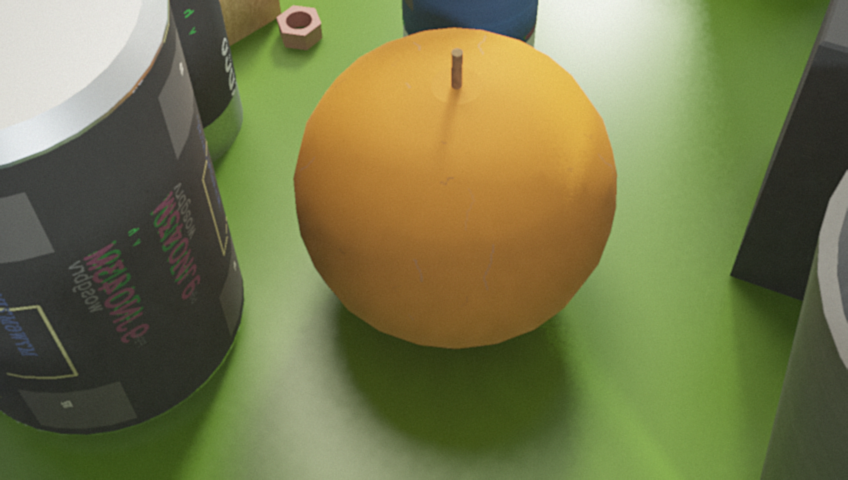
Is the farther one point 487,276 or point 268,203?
point 268,203

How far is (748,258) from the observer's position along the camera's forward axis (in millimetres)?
290

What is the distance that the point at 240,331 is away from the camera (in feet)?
0.954

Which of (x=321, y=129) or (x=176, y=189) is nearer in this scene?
(x=176, y=189)

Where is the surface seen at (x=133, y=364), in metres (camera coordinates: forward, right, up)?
(0.250, -0.067, -0.029)

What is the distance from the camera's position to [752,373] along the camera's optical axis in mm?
282

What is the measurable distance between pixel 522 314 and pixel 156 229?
0.085 m

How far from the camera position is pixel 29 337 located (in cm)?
23.0

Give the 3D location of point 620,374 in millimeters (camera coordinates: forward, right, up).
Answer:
(282, 51, -35)

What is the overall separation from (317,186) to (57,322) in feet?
0.209

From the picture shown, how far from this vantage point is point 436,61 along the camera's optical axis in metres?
0.247

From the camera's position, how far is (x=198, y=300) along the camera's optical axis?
10.02 inches

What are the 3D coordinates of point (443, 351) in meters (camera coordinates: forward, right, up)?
(0.287, 0.005, -0.029)

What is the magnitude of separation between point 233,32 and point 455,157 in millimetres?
146

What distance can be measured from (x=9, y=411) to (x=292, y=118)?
0.122 meters

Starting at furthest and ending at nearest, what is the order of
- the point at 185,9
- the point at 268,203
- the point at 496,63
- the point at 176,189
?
the point at 268,203 → the point at 185,9 → the point at 496,63 → the point at 176,189

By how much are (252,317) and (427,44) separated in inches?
3.60

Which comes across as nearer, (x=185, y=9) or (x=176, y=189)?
(x=176, y=189)

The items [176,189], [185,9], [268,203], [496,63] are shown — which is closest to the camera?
[176,189]

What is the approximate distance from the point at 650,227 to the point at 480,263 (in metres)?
0.090

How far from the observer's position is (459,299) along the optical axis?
0.241m

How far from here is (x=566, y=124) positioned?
0.799 ft

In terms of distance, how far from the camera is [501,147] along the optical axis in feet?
0.770
